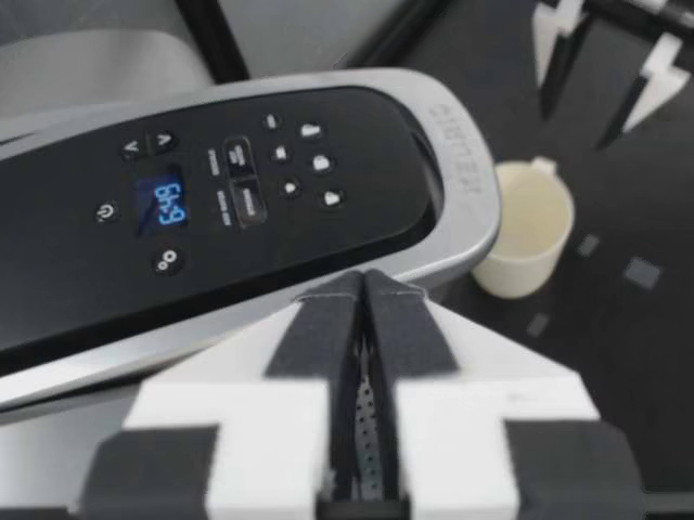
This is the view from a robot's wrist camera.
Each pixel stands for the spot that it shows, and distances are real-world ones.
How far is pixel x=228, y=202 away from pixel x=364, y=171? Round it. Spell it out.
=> Five centimetres.
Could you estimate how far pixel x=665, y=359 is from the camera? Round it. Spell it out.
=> Fifty centimetres.
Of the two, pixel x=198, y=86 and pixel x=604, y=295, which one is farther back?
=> Pixel x=604, y=295.
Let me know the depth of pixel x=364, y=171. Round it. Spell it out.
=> Twenty-five centimetres.
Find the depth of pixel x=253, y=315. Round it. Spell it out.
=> Twenty-three centimetres.
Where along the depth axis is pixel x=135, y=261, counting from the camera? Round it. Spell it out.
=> Twenty-three centimetres.
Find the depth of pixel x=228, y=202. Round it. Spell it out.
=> Twenty-four centimetres.
